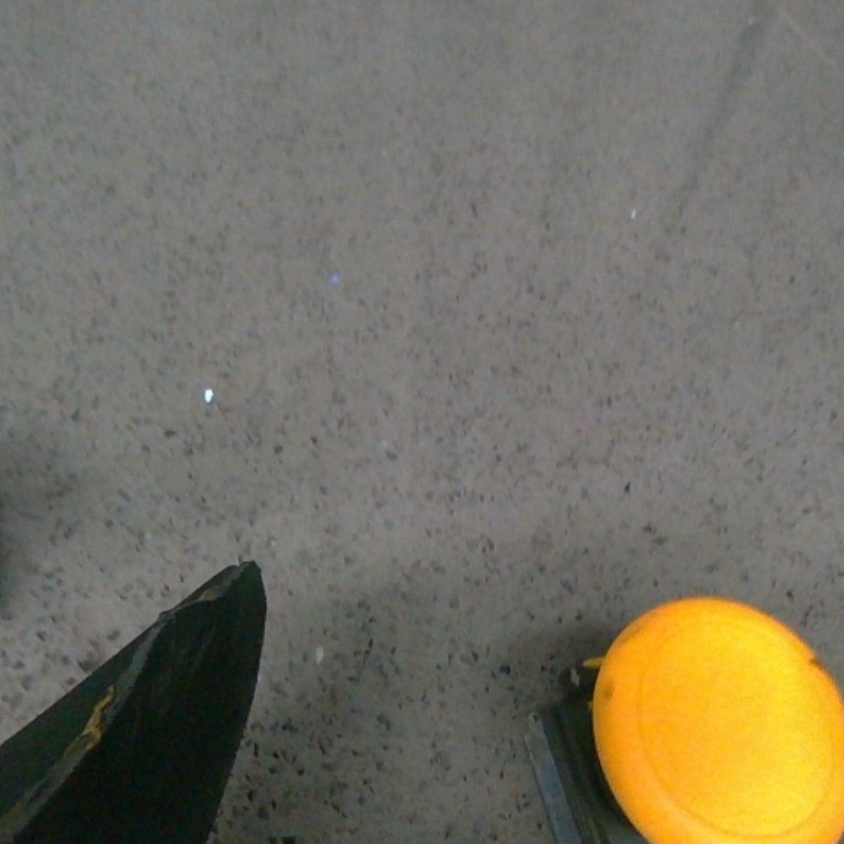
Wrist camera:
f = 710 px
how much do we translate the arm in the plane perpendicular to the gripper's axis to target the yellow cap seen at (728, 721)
Right by 28 mm, down by 19 mm.
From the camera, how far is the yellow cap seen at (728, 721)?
Approx. 103 mm.
